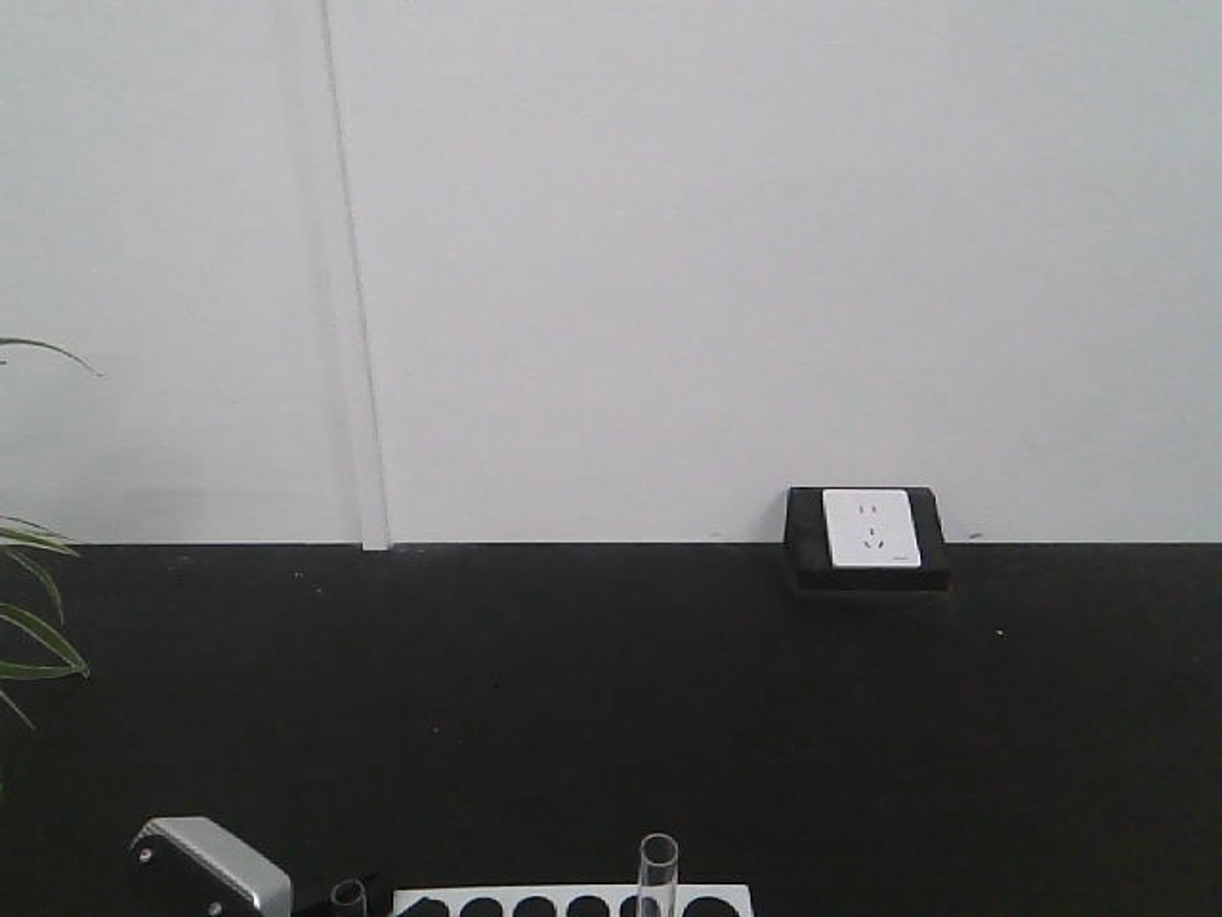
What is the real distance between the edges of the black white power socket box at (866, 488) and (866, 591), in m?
0.106
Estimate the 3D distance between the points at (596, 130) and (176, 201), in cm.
39.0
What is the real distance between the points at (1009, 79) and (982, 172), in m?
0.079
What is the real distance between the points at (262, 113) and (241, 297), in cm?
17.3
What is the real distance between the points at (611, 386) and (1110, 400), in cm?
50.0
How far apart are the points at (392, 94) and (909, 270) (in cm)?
49.8
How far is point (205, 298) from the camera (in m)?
0.905
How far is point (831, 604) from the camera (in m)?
0.916
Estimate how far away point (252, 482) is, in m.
0.986
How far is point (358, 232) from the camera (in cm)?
86.7
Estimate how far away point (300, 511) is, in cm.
99.5
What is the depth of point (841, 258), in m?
0.876
